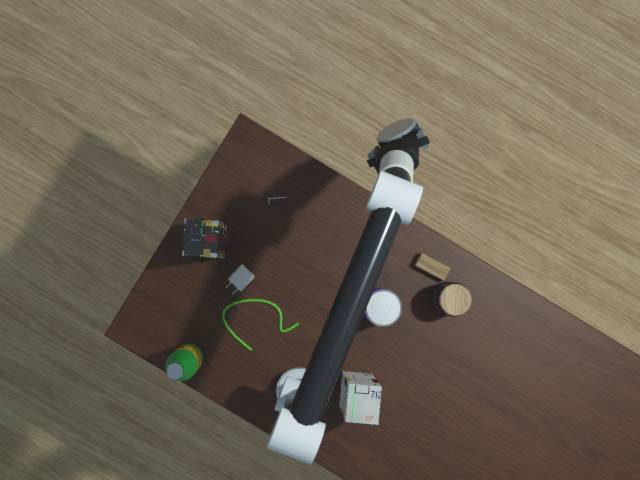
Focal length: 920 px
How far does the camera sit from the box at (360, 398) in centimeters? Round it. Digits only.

173

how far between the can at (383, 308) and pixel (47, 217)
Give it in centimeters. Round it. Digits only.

125

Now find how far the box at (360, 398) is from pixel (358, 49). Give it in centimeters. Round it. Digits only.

130

